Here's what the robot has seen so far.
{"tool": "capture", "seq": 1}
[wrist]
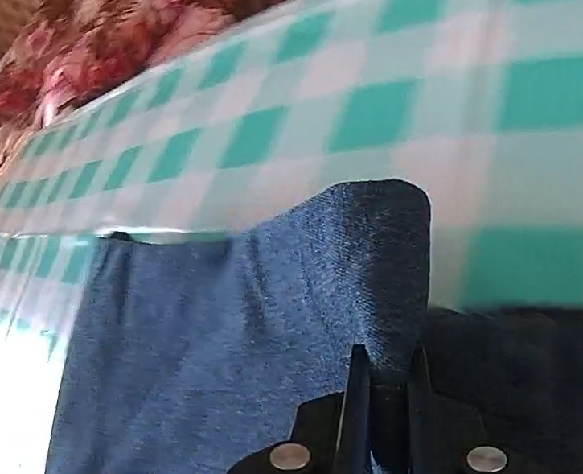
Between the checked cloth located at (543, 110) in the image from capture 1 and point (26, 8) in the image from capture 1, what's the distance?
Approximately 258.1cm.

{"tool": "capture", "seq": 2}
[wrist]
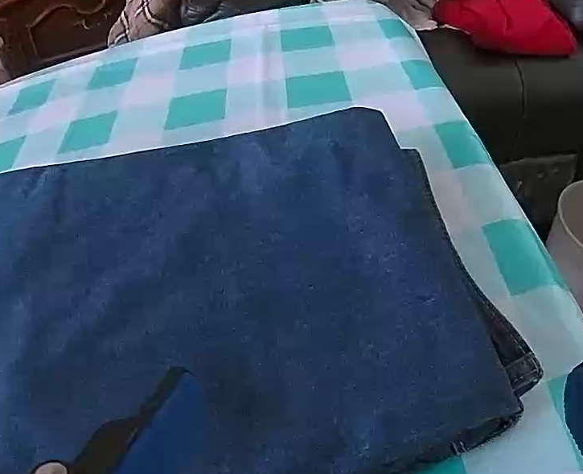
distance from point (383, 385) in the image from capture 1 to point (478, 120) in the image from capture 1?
About 19.1cm apart.

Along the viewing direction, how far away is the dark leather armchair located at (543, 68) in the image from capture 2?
74.5cm, roughly.

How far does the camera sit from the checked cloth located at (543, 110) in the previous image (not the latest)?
Depth: 22.6cm.

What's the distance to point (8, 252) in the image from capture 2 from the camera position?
30.4cm, roughly.

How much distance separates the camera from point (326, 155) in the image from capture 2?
I'd estimate 30.3cm.

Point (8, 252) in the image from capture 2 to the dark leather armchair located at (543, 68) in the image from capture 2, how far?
They're about 82.2cm apart.

